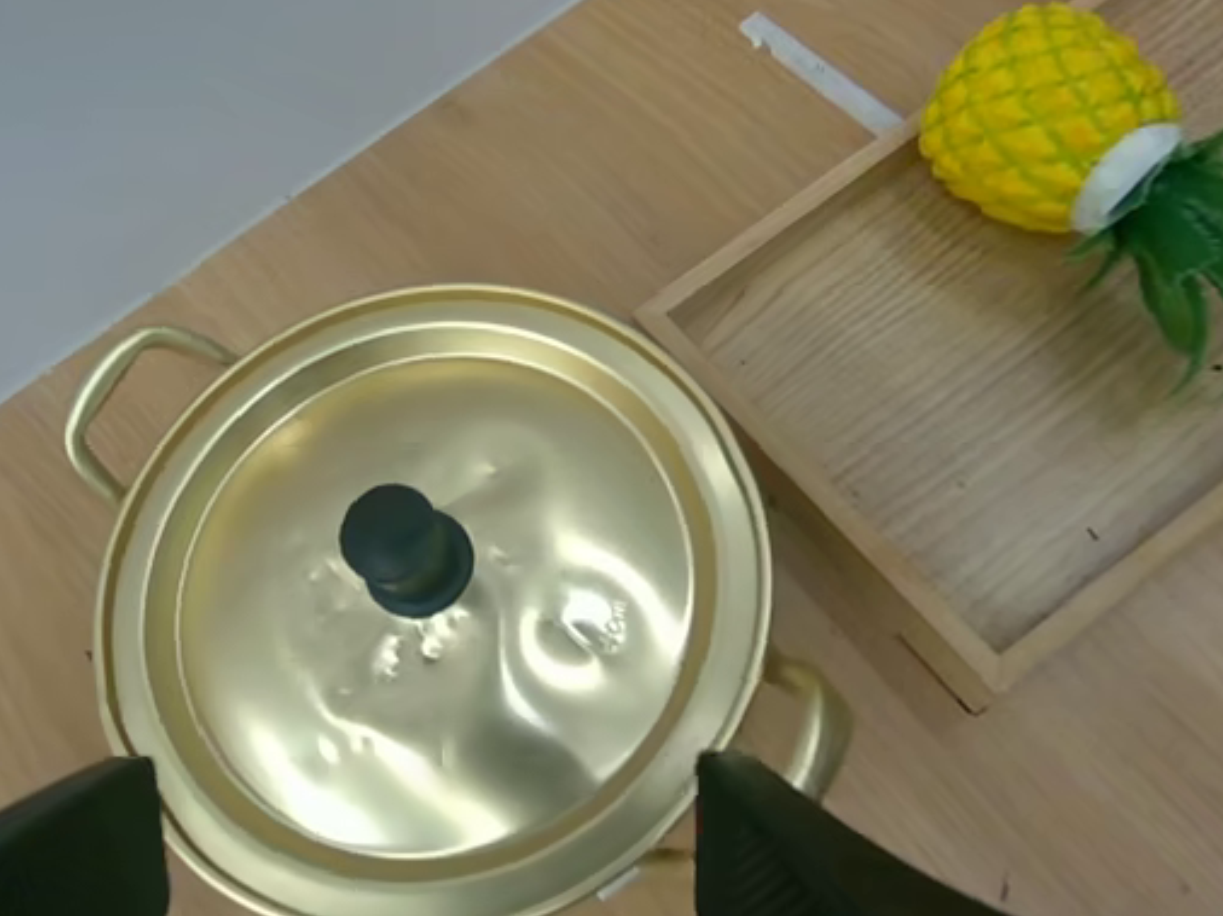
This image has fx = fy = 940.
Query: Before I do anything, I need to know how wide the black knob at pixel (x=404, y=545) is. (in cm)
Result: It measures about 2.4 centimetres.
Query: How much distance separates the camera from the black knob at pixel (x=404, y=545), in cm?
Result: It's roughly 20.7 centimetres from the lens.
